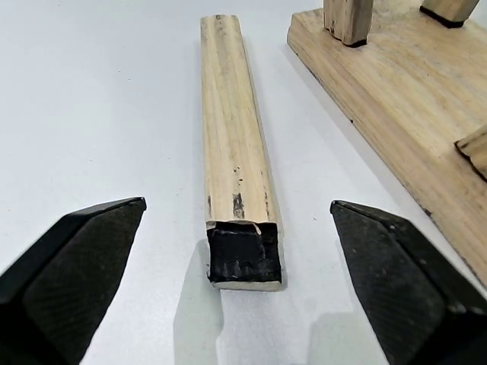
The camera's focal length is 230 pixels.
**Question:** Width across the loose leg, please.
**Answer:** Approximately 3.5 cm.

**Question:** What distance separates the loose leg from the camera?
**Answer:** Approximately 13.2 cm.

